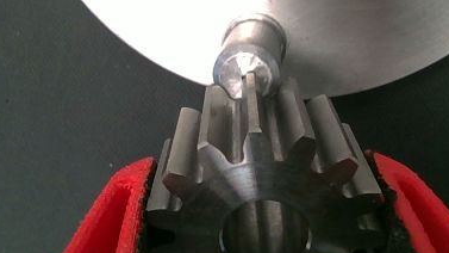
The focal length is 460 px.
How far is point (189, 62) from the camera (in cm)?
12.4
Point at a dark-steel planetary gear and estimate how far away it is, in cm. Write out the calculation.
Location: (266, 198)
Edges: (147, 210), (377, 182)
Size in pixels = √((377 − 147)² + (210 − 182)²) = 232 px
Real size ≈ 3.9 cm
Depth = focal length × real size / size in pixels = 460 × 3.9 / 232 = 7.7 cm
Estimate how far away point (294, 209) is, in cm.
7.7
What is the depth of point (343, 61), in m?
0.119
